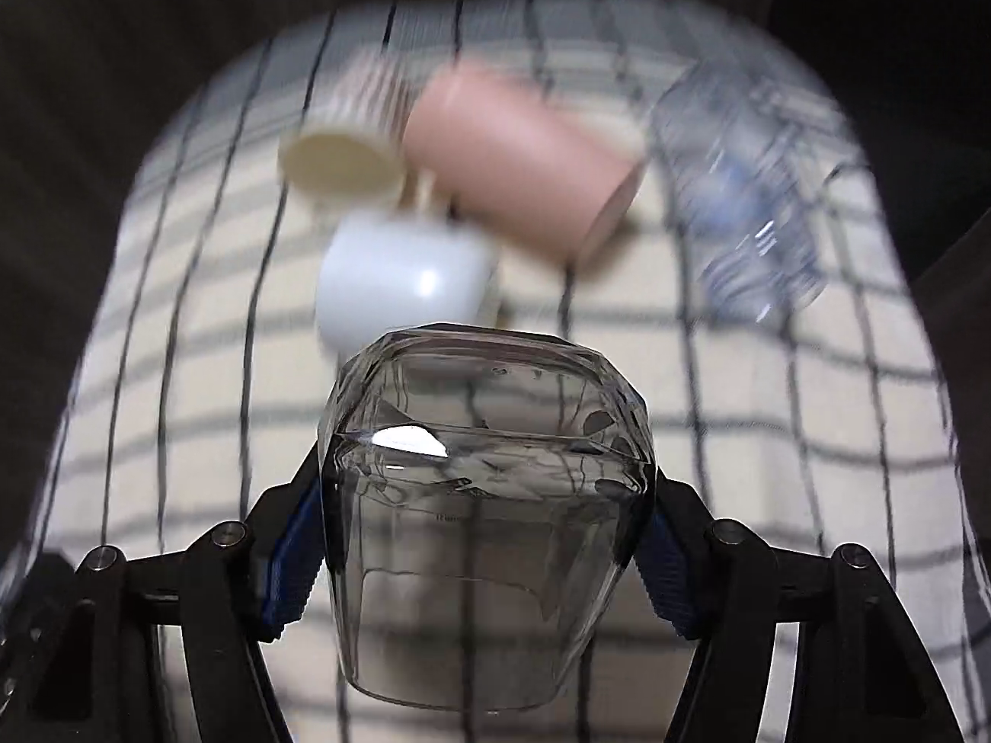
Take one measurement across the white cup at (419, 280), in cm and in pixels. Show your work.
Physical size ≈ 7.7 cm
Opposite edges: (318, 285), (495, 277)
Apparent size = sqrt((495 - 318)^2 + (285 - 277)^2) = 177 px
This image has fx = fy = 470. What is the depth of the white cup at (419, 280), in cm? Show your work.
Depth = focal length * physical size / apparent size = 470 * 7.7 / 177 = 20.4 cm
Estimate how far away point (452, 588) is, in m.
0.080
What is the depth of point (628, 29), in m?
0.325
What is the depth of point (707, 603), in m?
0.061
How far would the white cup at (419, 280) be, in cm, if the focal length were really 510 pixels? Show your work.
Depth = focal length * physical size / apparent size = 510 * 7.7 / 177 = 22.2 cm
